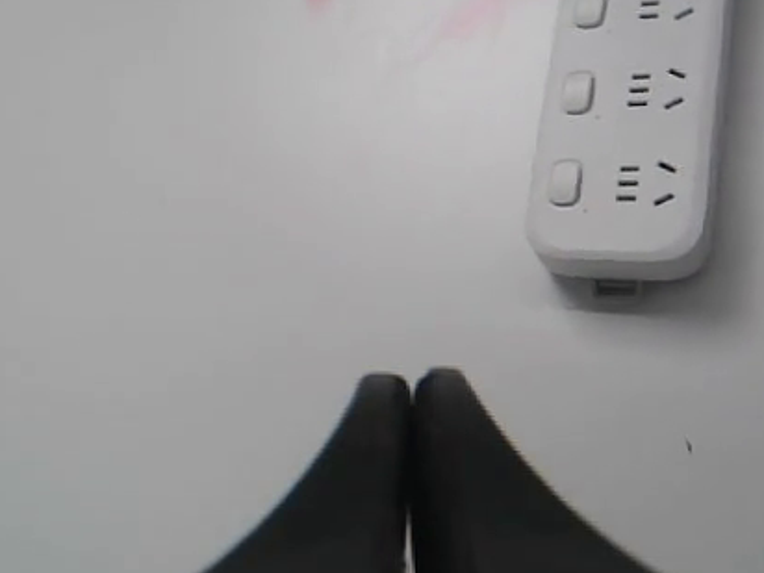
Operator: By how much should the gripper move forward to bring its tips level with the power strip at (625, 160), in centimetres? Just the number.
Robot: 25.2
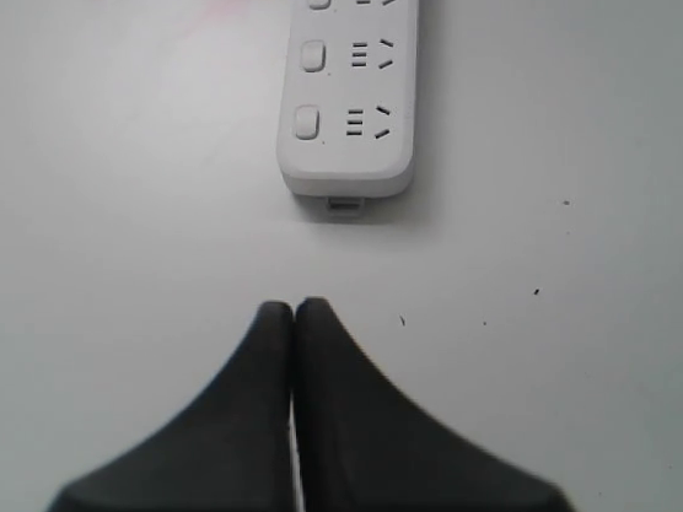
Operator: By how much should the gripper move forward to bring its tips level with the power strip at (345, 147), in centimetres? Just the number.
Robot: 19.9
